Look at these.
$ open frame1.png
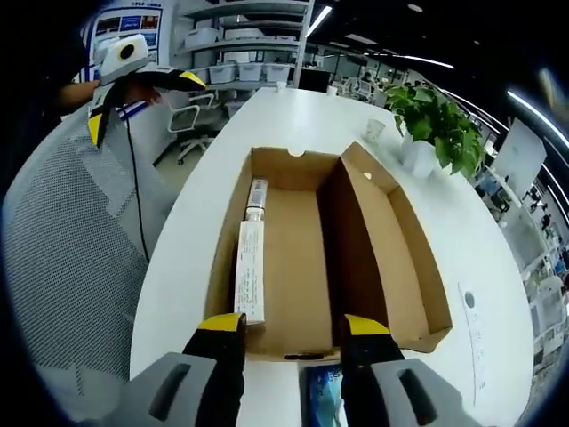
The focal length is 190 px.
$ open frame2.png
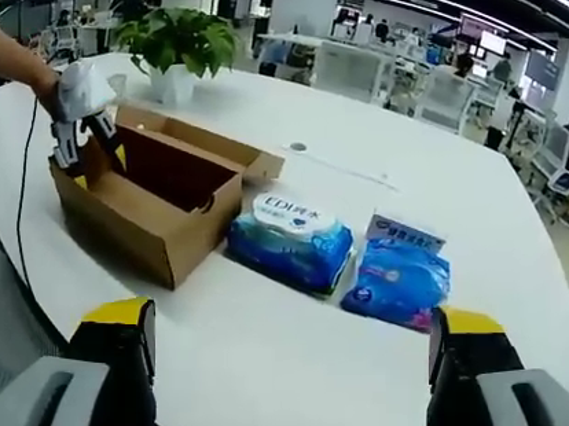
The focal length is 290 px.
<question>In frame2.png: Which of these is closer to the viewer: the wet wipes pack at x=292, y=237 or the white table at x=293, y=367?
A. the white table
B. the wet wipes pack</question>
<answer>A.</answer>
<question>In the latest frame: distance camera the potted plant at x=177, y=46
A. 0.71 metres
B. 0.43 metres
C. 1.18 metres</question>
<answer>A.</answer>
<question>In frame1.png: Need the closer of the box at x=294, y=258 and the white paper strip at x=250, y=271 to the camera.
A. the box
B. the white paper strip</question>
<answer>B.</answer>
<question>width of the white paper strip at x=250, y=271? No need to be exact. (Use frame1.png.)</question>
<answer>0.03 metres.</answer>
